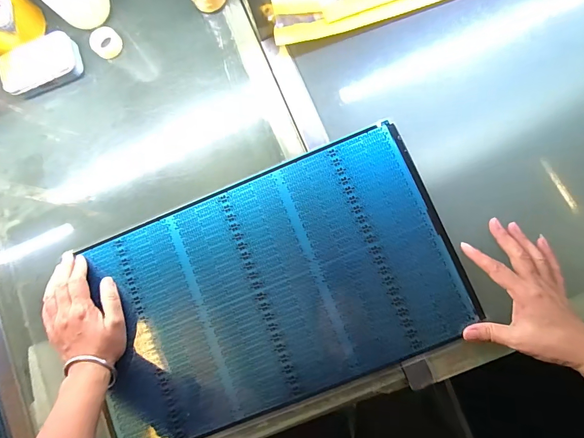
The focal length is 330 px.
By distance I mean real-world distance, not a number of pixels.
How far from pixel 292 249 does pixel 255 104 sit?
0.21m

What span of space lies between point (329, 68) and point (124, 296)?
0.41 metres

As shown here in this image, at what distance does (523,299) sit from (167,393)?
43.8 centimetres

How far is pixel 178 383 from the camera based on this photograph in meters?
0.43

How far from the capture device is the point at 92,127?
485 millimetres

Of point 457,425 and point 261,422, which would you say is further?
point 457,425

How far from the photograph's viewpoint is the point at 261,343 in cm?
41.7

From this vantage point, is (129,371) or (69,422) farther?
(129,371)

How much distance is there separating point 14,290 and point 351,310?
473 millimetres

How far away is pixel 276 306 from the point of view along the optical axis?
42.0 cm

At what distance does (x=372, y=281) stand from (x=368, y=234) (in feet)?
0.19

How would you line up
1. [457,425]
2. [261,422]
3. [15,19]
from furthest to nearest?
[457,425]
[15,19]
[261,422]

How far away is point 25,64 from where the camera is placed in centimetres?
48.2

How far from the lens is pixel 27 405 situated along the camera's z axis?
0.45 meters

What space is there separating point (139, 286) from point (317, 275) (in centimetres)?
23.6

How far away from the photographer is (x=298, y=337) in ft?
1.35

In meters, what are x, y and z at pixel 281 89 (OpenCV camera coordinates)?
(-0.013, -0.176, 0.458)

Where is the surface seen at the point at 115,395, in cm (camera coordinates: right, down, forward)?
(-22.5, 22.7, 43.2)

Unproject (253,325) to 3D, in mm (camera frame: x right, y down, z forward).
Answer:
(-47, 134, 420)

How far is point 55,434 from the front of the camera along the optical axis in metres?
0.34

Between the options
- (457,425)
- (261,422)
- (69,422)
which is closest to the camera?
(69,422)

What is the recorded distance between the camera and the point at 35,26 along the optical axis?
1.627 feet
